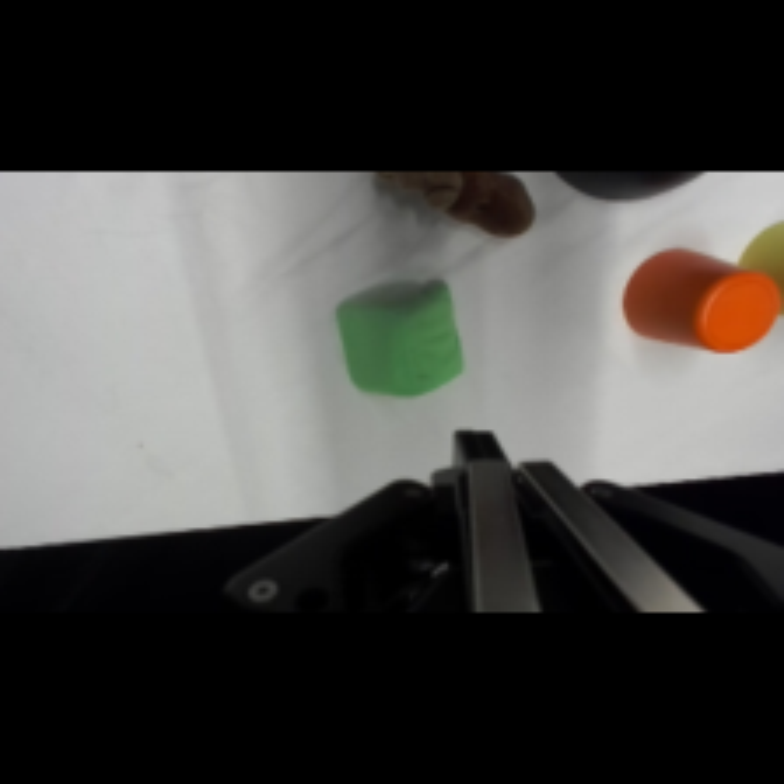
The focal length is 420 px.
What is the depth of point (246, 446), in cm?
41.1
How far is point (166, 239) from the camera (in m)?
0.343
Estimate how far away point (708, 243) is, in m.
0.354
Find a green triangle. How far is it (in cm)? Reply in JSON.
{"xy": [400, 341], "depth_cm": 32.1}
